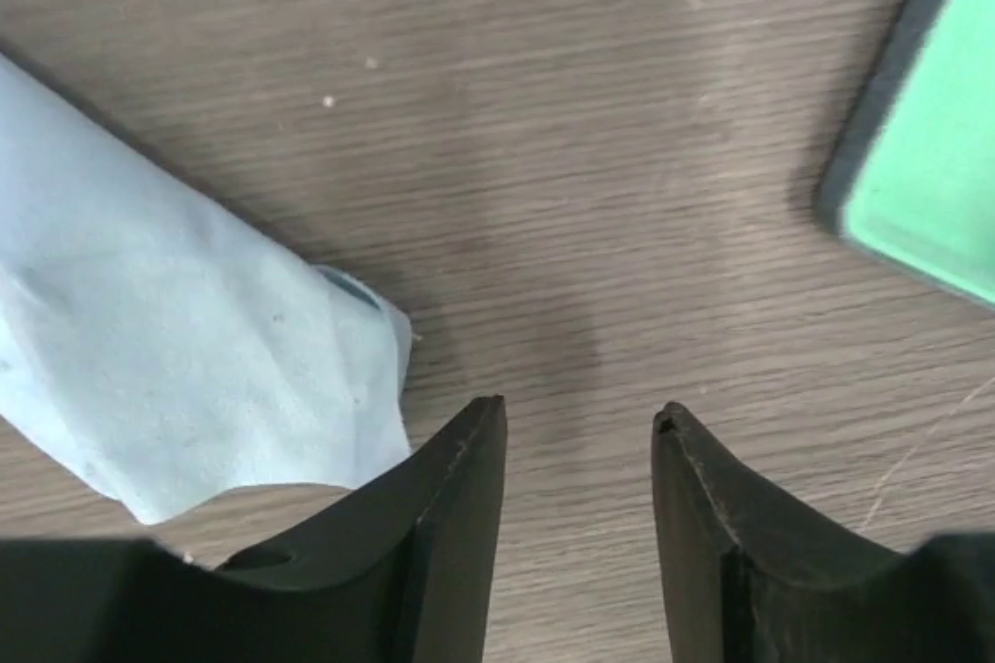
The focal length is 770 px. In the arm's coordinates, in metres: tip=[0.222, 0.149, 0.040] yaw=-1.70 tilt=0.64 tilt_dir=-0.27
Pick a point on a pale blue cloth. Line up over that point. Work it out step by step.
Pale blue cloth: at (112, 344)
Spot straight below the gripper: (560, 371)
Offset right in the picture ≈ -0.091 m
Offset up in the picture ≈ 0.014 m
Picture right, in the arm's axes = (cos(yaw), sin(yaw)) = (cos(-1.70), sin(-1.70)) = (-0.129, -0.992)
Picture up, in the arm's axes = (-sin(yaw), cos(yaw)) = (0.992, -0.129)
Move = offset right × picture right + offset up × picture up = -0.091 × (-0.129, -0.992) + 0.014 × (0.992, -0.129) = (0.026, 0.088) m
Target = tip + move = (0.222, 0.149) + (0.026, 0.088) = (0.248, 0.237) m
Length of the move = √(0.026² + 0.088²) = 0.092 m
Lined up to begin with (within 0.02 m)? 0.092 ≥ 0.02, so no
